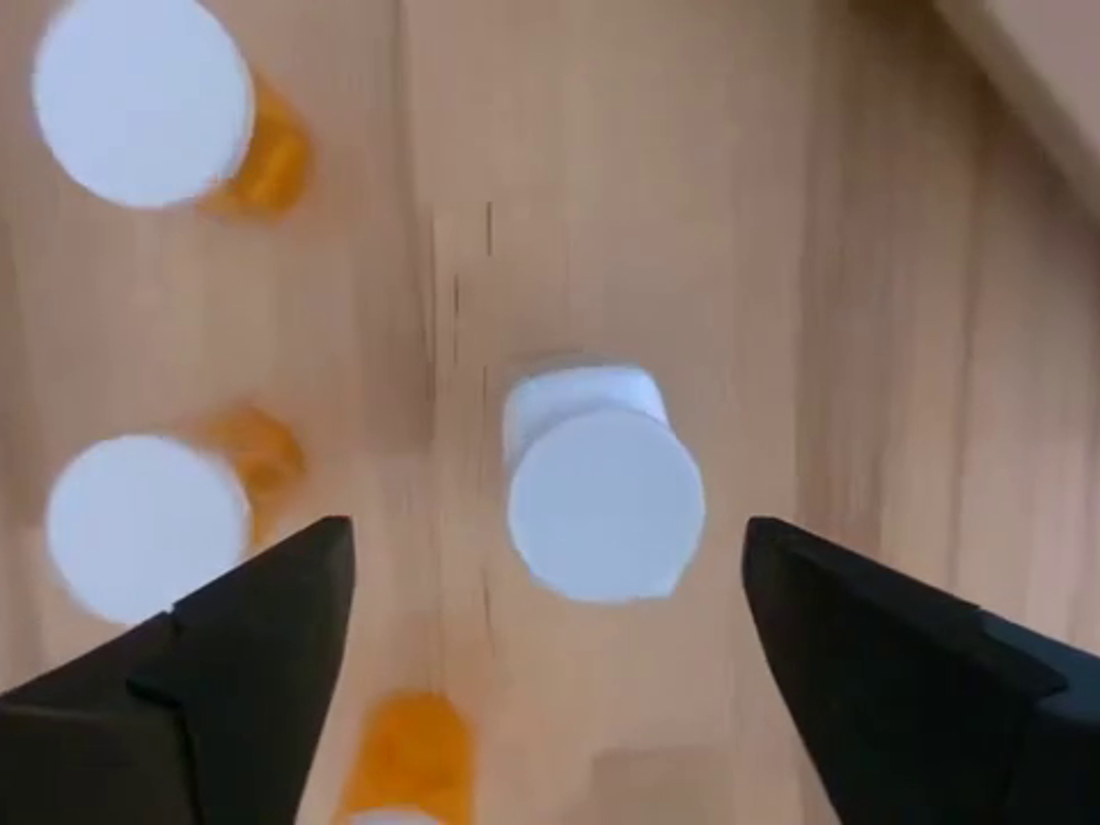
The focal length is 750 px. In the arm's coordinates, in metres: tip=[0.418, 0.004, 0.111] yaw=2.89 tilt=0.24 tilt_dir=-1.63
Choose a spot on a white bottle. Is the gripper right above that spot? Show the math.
White bottle: pixel (606, 498)
Going straight down, the gripper lands at: (548, 489)
Error right in the image ~ 0.011 m
Error up in the image ~ -0.001 m
Image right, in the arm's axes = (cos(yaw), sin(yaw)) = (cos(2.89), sin(2.89)) = (-0.969, 0.249)
Image up, in the arm's axes = (-sin(yaw), cos(yaw)) = (-0.249, -0.969)
Move = error right * image right + error up * image up = 0.011 * (-0.969, 0.249) + (-0.001) * (-0.249, -0.969) = (-0.010, 0.004) m
Target = tip + move = (0.418, 0.004) + (-0.010, 0.004) = (0.408, 0.008) m
Length of the move = sqrt((-0.010)**2 + 0.004**2) = 0.011 m
Lined up (within 0.02 m)? 0.011 < 0.02, so yes
